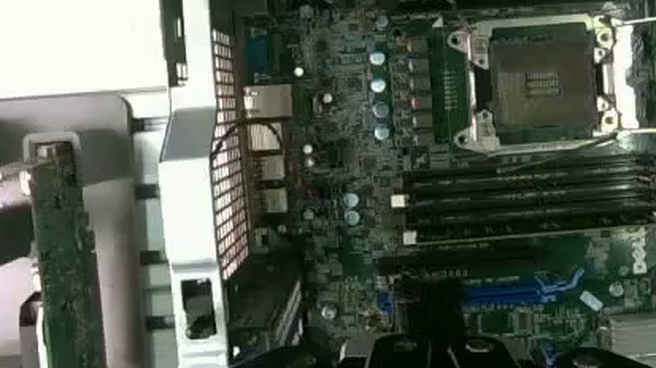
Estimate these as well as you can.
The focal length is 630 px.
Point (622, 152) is 15 millimeters above the table.
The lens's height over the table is 367 millimeters.
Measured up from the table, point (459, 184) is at 18 millimeters.
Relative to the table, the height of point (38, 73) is 0 millimeters.
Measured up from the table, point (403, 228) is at 27 millimeters.
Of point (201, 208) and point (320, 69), point (320, 69) is lower.
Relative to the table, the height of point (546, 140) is 16 millimeters.
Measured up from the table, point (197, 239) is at 165 millimeters.
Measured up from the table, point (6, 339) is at 0 millimeters.
